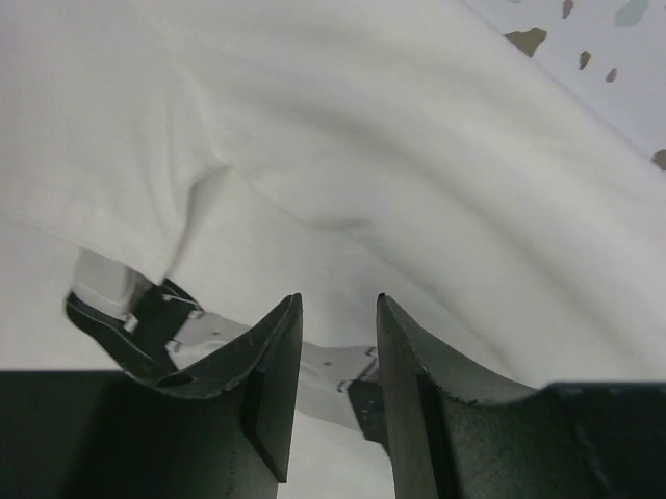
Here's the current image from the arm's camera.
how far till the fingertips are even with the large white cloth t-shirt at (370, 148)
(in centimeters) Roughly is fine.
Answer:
approximately 6 centimetres
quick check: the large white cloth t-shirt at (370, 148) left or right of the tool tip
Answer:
right
